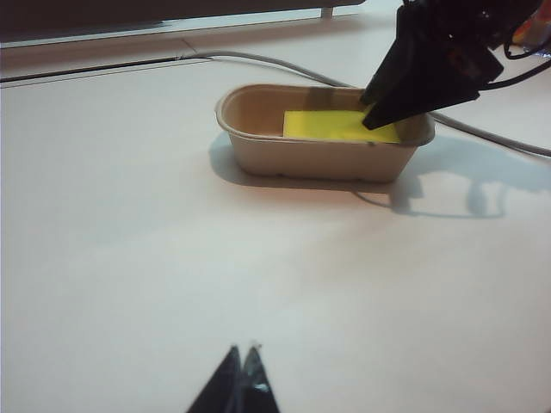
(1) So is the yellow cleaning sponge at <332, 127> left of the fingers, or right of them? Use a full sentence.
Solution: In the photo, the yellow cleaning sponge at <332, 127> is found to the right of the gripper.
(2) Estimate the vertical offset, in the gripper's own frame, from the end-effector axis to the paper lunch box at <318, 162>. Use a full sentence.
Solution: The up/down move of the end effector in its own frame that lines it up with the paper lunch box at <318, 162> is 1.7 inches down.
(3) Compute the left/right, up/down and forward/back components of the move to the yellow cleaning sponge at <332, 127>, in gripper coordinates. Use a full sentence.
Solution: In the end effector's own frame, reaching the yellow cleaning sponge at <332, 127> takes a move of 2.0 inches right, 1.1 inches down and 10.9 inches forward.
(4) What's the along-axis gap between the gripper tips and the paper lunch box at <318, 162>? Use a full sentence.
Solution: The gripper's remaining advance to be level with the paper lunch box at <318, 162> is 9.2 inches.
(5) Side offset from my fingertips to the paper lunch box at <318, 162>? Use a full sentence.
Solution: Measured left/right from the fingertips, the paper lunch box at <318, 162> sits 1.4 inches right.
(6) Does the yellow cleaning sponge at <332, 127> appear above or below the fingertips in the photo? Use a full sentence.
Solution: In the photo, the yellow cleaning sponge at <332, 127> is above the fingertips.
